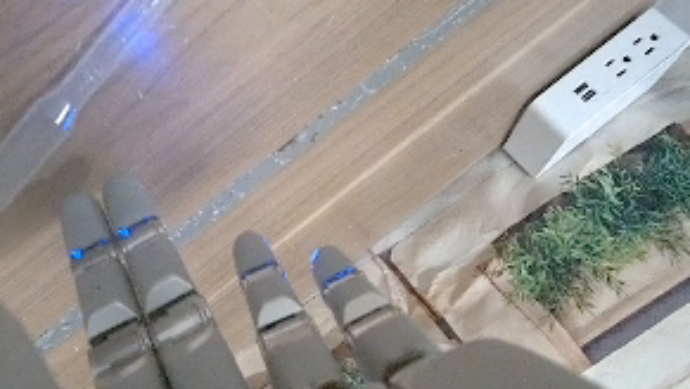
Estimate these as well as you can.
camera to pixel (x=302, y=207) distance pls
Answer in a sentence. In this image, the depth of pixel (x=302, y=207) is roughly 34.3 centimetres.
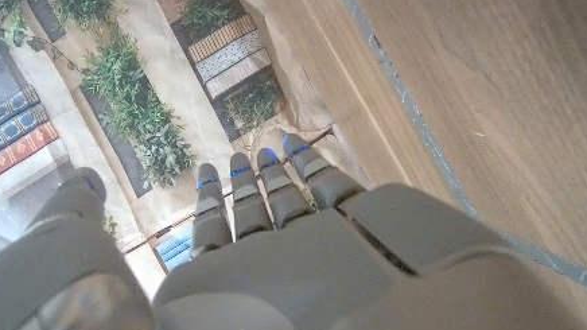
camera to pixel (x=438, y=55) distance pls
Answer in a sentence. In this image, the depth of pixel (x=438, y=55) is roughly 21.9 centimetres.
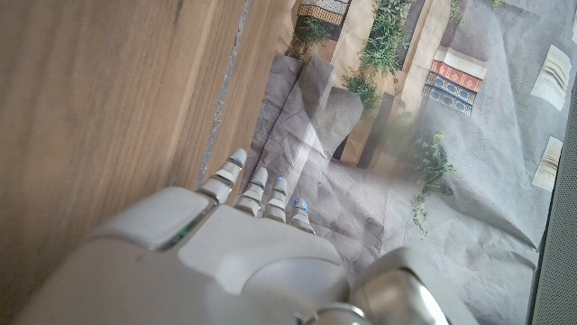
camera to pixel (x=522, y=46) distance pls
Answer in a sentence. In this image, the depth of pixel (x=522, y=46) is roughly 53.8 centimetres.
